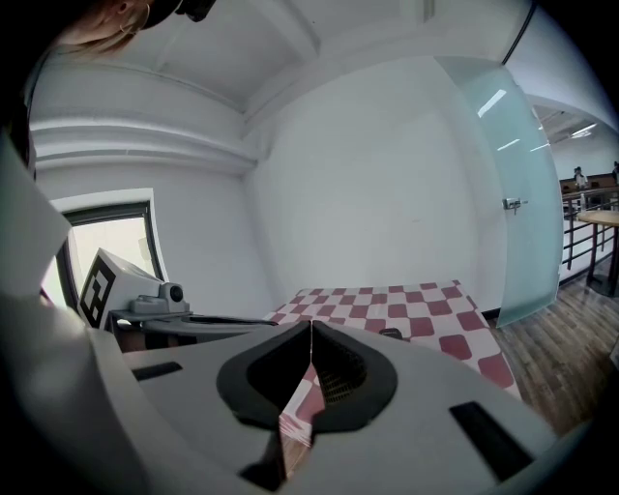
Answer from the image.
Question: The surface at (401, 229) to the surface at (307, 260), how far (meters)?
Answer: 0.904 m.

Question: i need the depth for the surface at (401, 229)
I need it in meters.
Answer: 1.016 m.

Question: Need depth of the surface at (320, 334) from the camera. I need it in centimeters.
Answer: 8.7 cm.

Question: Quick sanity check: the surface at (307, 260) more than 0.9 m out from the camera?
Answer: Yes.

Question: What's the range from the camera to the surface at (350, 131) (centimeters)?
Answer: 101.2 cm.

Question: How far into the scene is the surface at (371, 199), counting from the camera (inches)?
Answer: 42.3 in.

